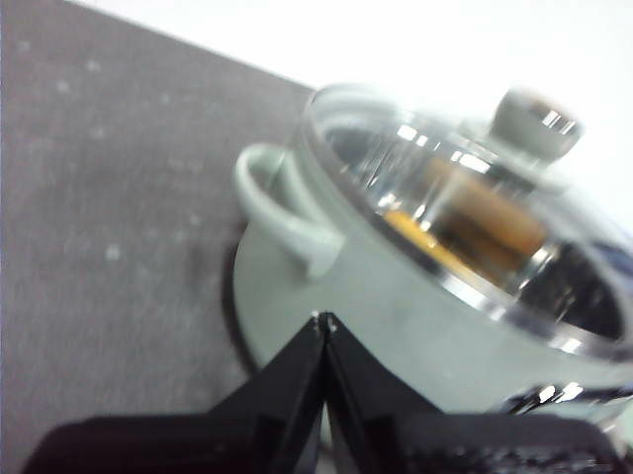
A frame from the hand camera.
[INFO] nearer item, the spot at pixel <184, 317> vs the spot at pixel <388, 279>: The spot at pixel <388, 279>
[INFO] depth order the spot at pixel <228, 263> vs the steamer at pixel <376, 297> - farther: The spot at pixel <228, 263>
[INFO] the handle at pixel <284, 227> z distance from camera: 19.2 cm
